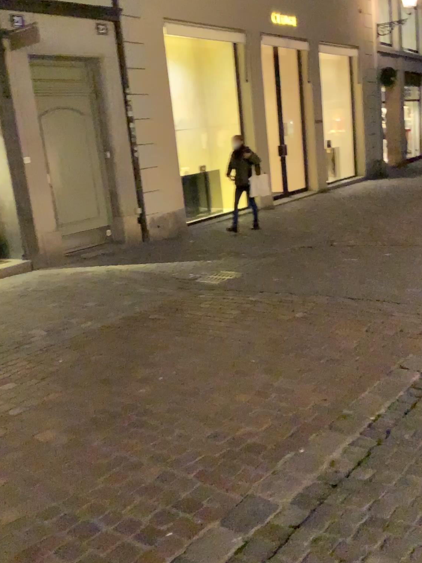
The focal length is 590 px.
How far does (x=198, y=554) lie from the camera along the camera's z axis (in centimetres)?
206

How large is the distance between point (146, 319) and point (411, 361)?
2219mm

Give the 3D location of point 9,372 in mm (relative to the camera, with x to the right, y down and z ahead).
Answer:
(-1374, 621, 4010)

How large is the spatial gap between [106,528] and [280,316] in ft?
8.60

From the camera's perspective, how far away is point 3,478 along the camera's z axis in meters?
2.65

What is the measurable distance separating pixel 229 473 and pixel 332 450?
1.57ft

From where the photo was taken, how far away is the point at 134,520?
2263mm

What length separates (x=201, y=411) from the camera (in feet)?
10.3

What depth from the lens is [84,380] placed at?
3.73m

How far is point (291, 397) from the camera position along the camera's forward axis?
10.6ft

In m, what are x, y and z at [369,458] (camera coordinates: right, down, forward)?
(0.67, 0.76, 2.56)

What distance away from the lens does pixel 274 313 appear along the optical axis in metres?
4.67

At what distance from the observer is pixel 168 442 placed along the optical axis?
9.31 ft

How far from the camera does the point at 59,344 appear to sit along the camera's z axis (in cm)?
452

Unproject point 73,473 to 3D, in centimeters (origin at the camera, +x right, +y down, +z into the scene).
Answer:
(-61, 85, 264)
